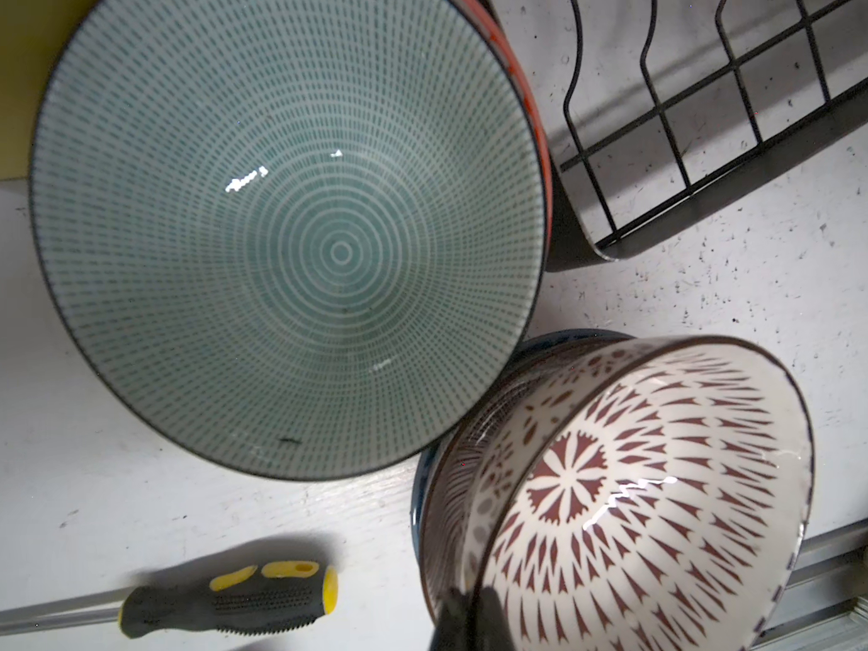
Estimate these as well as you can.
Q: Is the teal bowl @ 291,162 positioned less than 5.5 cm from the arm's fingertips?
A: No
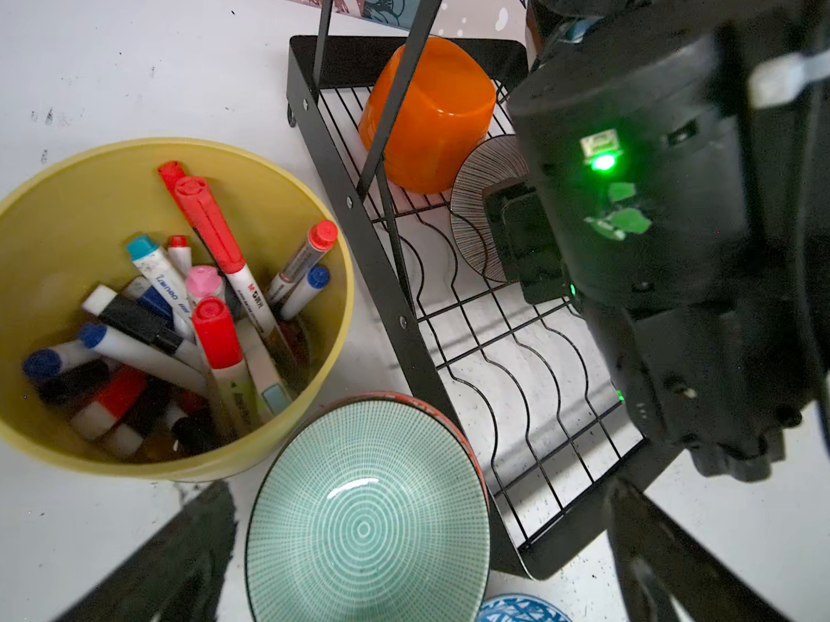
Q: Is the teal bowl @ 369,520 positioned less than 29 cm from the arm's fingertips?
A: Yes
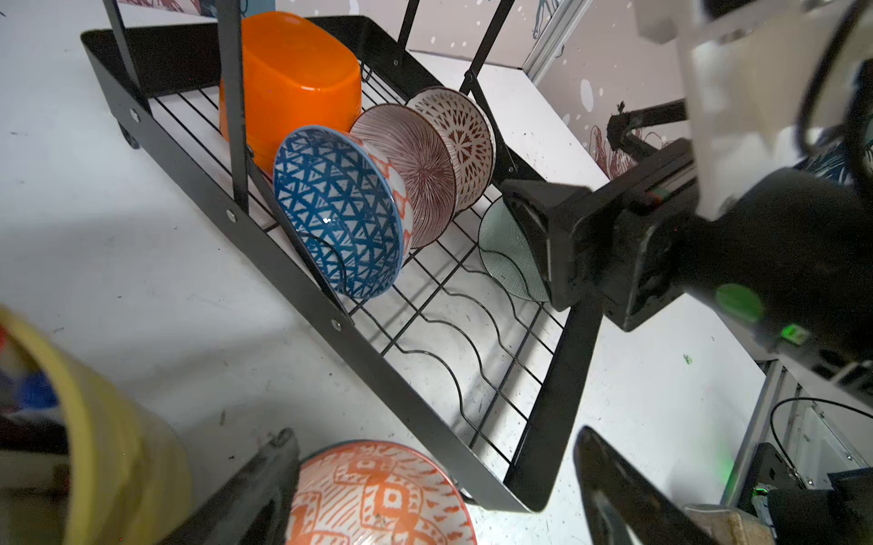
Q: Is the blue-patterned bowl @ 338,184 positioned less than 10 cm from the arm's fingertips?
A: No
